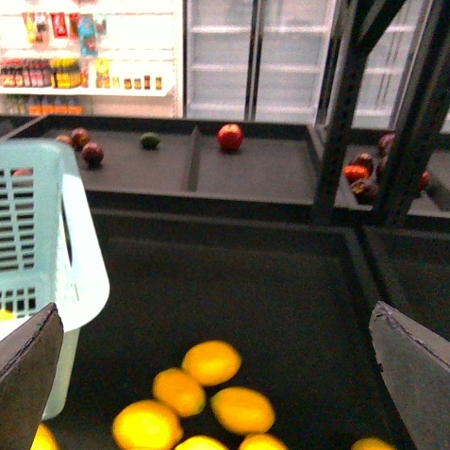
The basket at (77, 242) is at a depth of 30.5 cm.
To grasp the basket at (77, 242), the jaws have to slide left.
